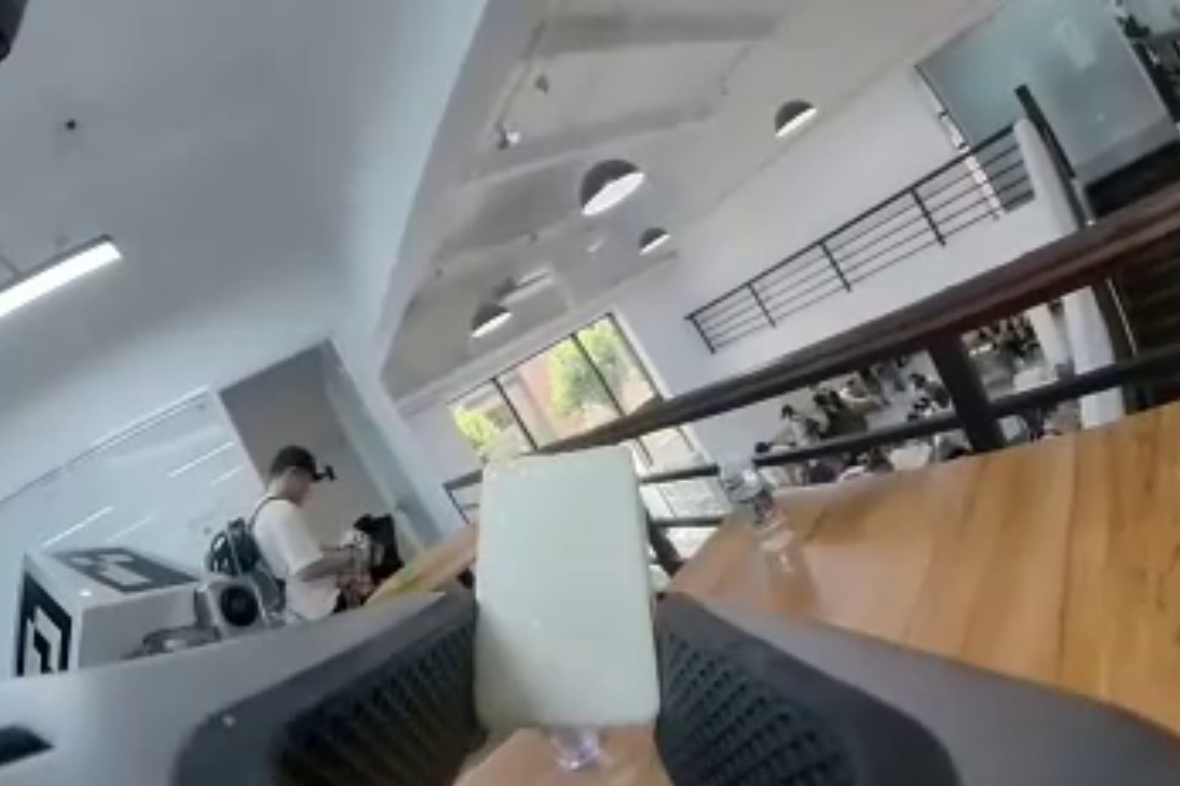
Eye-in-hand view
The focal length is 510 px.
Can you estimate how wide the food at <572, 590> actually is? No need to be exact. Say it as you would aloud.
Thirty-eight millimetres
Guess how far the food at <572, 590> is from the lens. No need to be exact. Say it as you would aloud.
One hundred two millimetres
